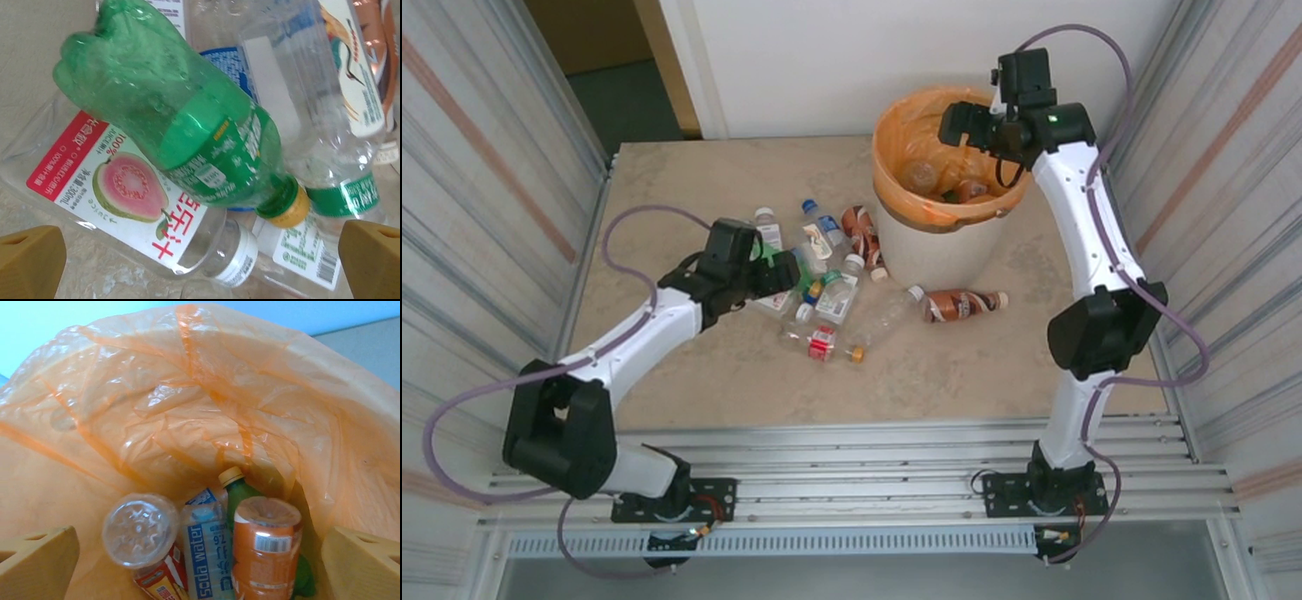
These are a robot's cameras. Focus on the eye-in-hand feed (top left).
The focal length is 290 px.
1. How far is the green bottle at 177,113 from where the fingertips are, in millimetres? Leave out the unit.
55
